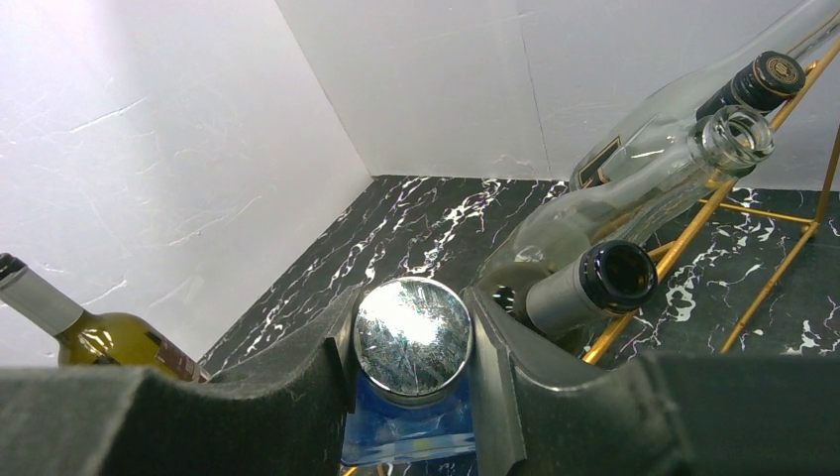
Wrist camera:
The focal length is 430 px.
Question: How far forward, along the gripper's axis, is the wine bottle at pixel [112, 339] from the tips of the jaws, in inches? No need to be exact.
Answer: approx. 4 in

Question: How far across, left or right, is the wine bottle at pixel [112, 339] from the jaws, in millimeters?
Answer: left 253 mm

